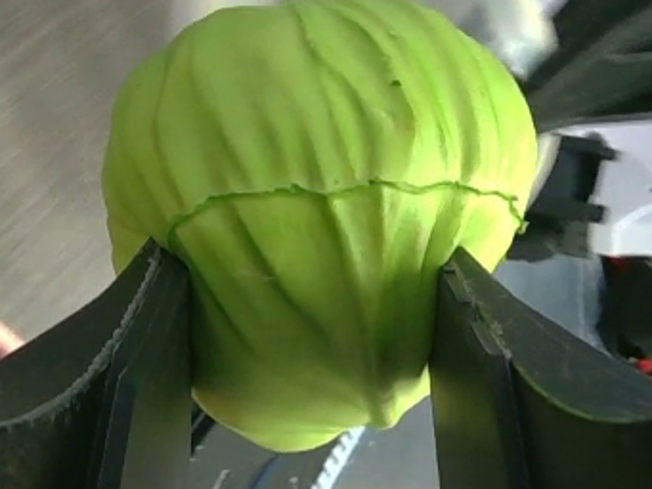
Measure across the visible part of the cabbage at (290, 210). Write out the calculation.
Real size ≈ 7.9 cm
Endpoints: (193, 386), (408, 0)
Size in pixels = √((408 − 193)² + (386 − 0)²) = 442 px
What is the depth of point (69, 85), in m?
0.361
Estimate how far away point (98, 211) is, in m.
0.375
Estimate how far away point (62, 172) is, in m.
0.358
